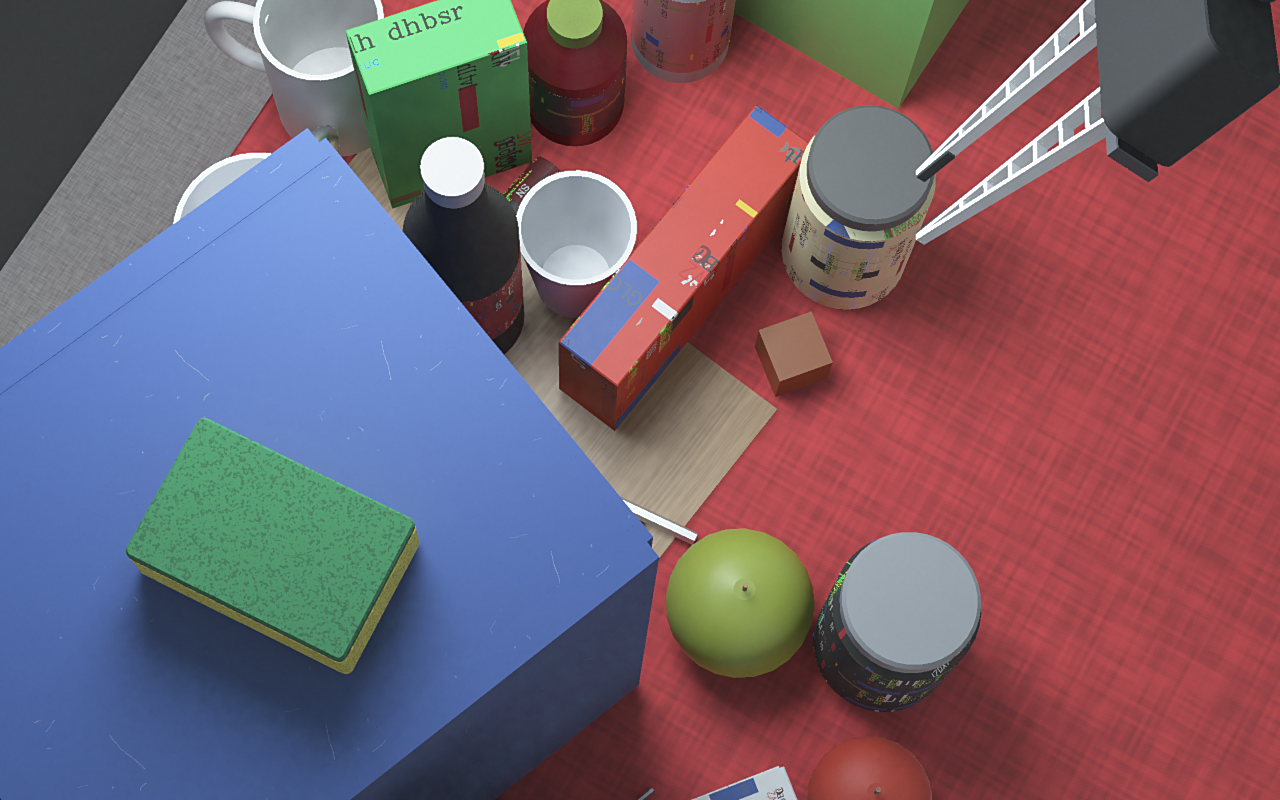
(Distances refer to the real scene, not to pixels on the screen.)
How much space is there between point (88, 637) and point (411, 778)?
0.497ft

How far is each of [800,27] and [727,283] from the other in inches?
6.32

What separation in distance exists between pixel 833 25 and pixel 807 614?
13.35 inches

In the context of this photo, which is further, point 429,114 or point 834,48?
point 834,48

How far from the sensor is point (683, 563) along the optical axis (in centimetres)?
129.4

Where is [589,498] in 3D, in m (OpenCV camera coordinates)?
(-0.021, 0.041, 1.017)

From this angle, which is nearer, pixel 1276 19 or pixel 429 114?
pixel 429 114

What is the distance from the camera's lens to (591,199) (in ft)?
4.386

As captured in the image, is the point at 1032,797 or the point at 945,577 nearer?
the point at 945,577

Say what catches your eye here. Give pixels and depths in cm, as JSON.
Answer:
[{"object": "jar", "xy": [897, 621], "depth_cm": 121.3}]

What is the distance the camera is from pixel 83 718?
3.237ft

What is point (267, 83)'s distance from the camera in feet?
6.788

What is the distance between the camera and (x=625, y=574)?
1.008 metres

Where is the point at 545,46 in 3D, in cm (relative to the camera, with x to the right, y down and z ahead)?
(-5.1, -19.3, 132.5)

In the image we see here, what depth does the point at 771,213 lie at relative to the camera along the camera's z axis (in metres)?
1.342

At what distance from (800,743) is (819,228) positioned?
28.0 cm

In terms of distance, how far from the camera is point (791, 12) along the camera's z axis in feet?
4.581

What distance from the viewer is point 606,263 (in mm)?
1390
